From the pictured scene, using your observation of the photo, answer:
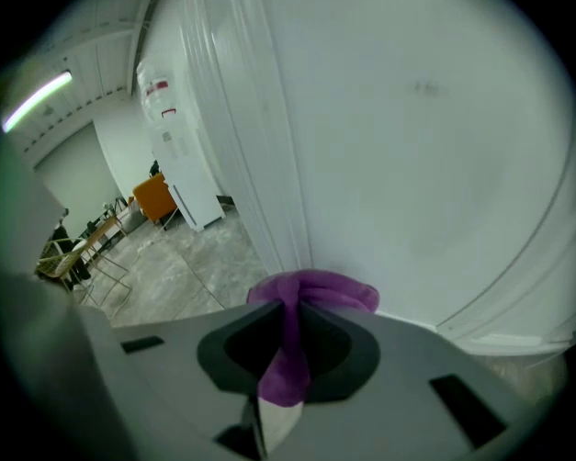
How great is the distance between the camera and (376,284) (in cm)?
13.2

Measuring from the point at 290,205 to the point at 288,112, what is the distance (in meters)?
0.075

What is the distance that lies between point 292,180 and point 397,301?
17.8cm

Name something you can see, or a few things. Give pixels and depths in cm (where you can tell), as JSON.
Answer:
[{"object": "flat white door panel", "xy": [423, 162]}, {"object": "cloth", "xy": [312, 290], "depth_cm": 10.5}]

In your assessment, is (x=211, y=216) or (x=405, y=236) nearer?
(x=405, y=236)

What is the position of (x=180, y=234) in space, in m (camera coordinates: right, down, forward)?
(-0.952, 0.038, 1.053)

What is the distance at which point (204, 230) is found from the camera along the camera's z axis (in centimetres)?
100.8

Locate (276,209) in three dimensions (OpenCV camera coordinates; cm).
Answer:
(-1.2, -2.1, 14.2)

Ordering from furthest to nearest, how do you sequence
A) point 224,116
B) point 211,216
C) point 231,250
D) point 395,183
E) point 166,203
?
point 166,203 → point 211,216 → point 231,250 → point 224,116 → point 395,183

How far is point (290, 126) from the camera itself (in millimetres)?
80

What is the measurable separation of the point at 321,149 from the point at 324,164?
0.035 feet

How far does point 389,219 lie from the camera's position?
85mm

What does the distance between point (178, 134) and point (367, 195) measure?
1156 millimetres

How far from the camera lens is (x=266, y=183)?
0.124m

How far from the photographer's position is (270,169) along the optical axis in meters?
0.112

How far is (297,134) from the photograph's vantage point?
0.268 feet

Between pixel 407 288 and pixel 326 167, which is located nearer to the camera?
pixel 326 167

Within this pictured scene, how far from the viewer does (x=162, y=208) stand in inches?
45.45
